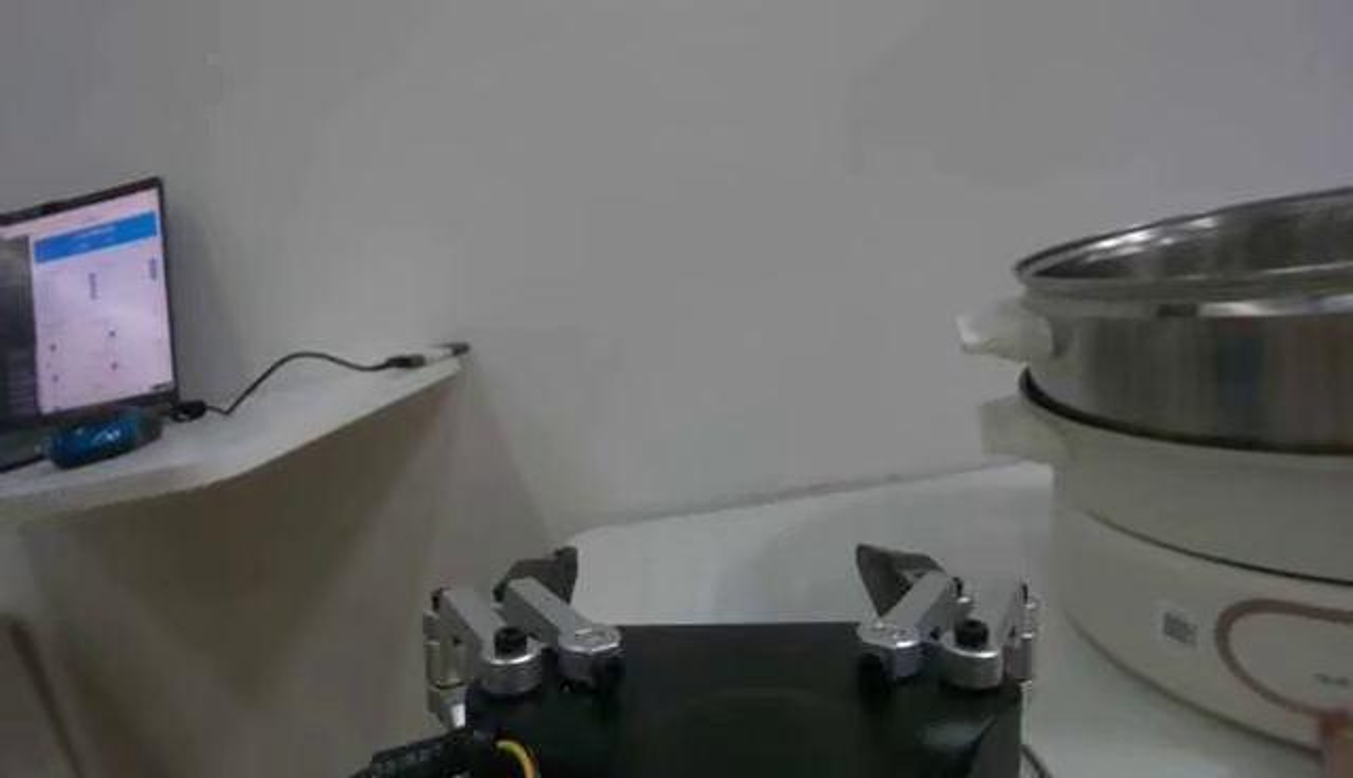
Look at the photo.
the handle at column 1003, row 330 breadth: 4.9 centimeters
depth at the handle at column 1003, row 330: 38.0 centimeters
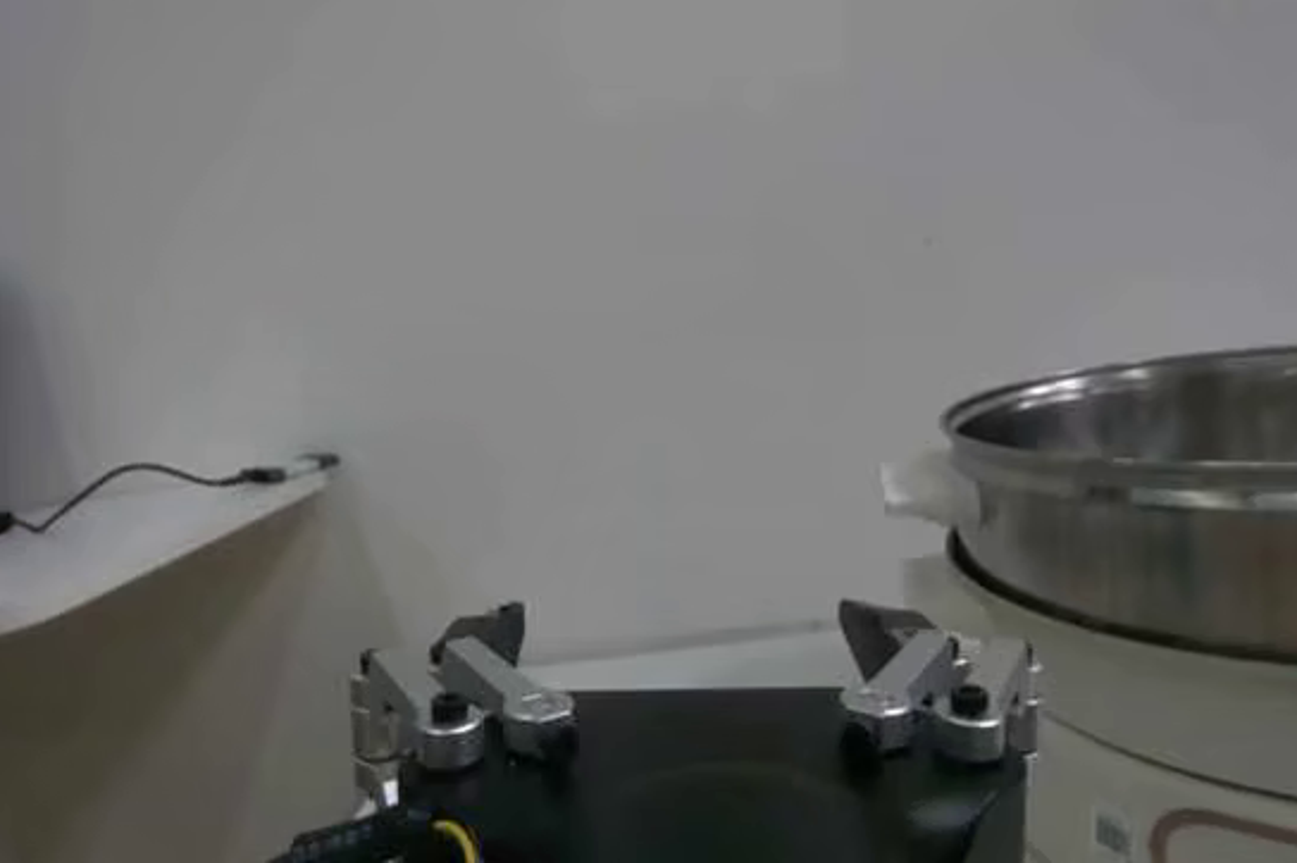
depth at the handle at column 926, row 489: 39.6 centimeters
